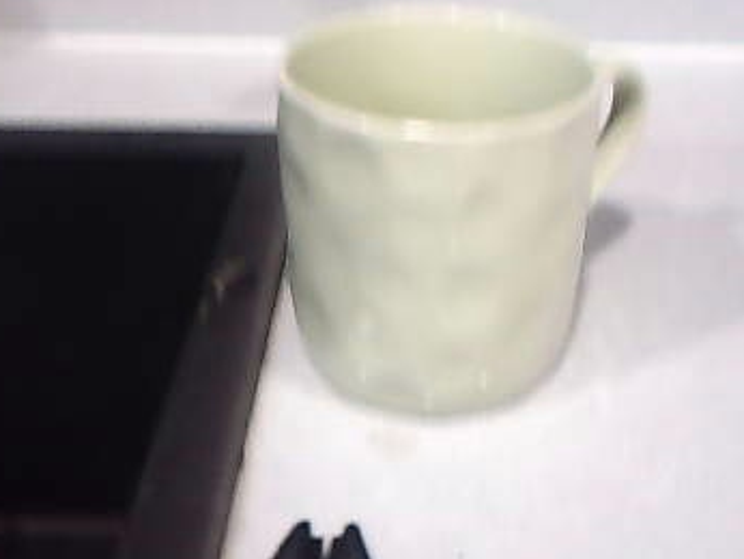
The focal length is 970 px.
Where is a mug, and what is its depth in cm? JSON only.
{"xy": [448, 145], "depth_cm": 23.5}
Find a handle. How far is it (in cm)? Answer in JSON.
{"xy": [628, 91], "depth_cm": 31.7}
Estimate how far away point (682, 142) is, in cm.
44.0
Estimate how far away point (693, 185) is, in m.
0.41
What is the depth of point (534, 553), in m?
0.24
